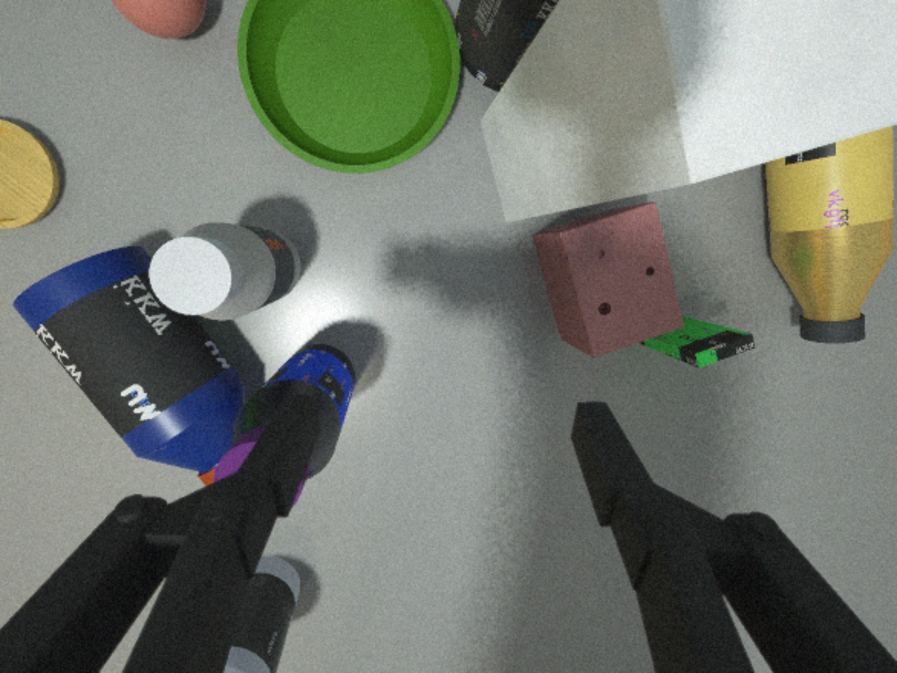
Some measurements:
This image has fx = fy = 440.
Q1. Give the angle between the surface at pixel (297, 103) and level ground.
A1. 0°.

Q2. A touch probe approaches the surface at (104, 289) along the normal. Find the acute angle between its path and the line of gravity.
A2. 38°.

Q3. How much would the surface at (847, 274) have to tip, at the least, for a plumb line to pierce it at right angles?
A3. 35°.

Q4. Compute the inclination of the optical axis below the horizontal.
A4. 77°.

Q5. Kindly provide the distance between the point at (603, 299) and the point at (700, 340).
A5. 0.064 m.

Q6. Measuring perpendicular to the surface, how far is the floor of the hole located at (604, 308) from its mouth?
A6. 0.008 m.

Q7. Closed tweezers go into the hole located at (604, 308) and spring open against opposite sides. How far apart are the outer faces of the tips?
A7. 0.007 m.

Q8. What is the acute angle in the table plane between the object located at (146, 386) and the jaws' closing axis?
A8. 57°.

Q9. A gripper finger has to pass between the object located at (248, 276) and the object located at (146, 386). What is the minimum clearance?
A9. 0.017 m.

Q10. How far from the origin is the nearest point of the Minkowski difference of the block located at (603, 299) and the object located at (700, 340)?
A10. 0.012 m.

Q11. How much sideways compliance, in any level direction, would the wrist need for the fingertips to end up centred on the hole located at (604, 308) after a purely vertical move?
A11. 0.097 m.

